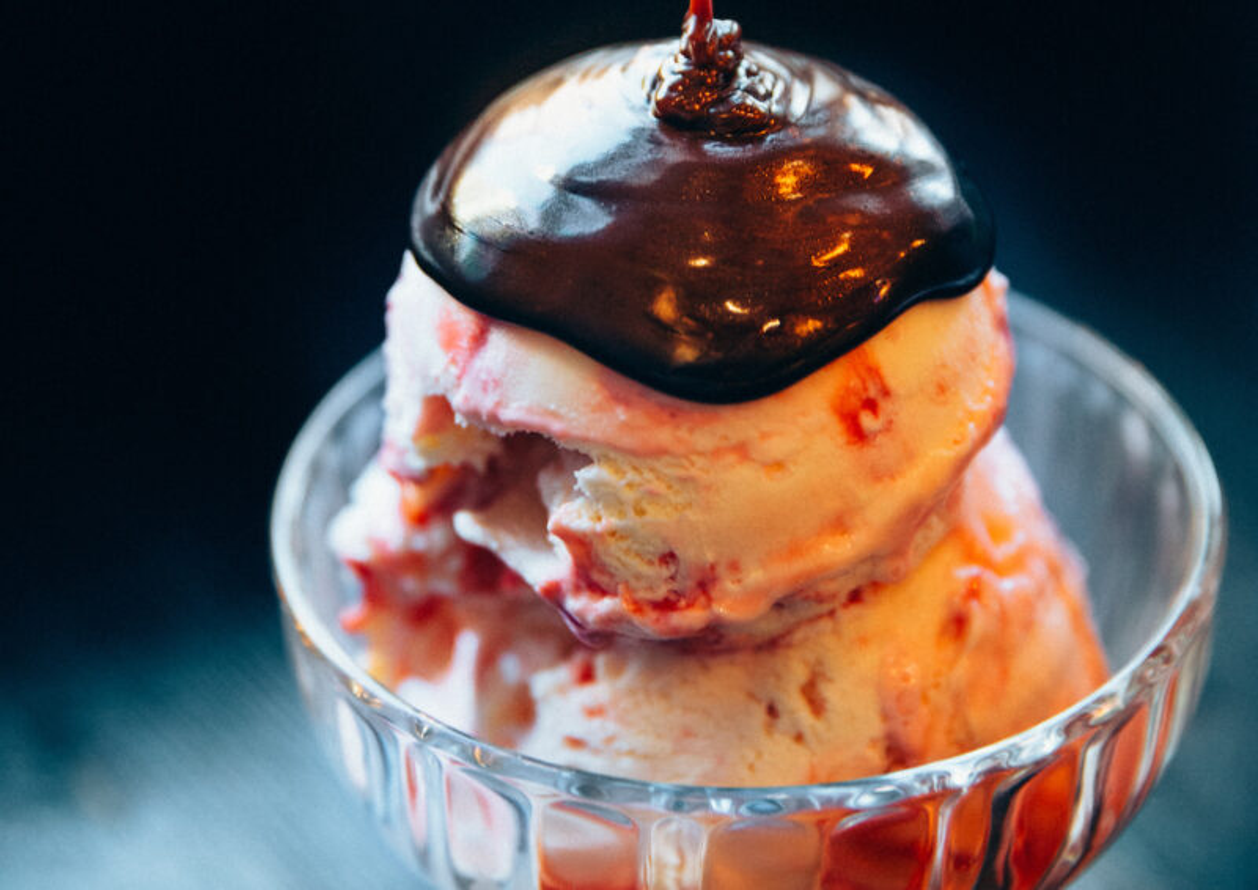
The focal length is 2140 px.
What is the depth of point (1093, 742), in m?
0.208
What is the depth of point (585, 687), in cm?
22.1
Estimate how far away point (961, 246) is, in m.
0.207
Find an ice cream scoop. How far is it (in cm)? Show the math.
Location: (692, 466)
Edges: (386, 452), (961, 470)
Apparent size = sqrt((961 - 386)^2 + (470 - 452)^2) = 575 px
True size: about 5.5 cm
Depth = focal length * true size / apparent size = 2140 * 5.5 / 575 = 20.5 cm
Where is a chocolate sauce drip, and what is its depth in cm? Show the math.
Location: (700, 219)
Edges: (417, 209), (993, 233)
Apparent size = sqrt((993 - 417)^2 + (233 - 209)^2) = 576 px
True size: about 5.5 cm
Depth = focal length * true size / apparent size = 2140 * 5.5 / 576 = 20.4 cm
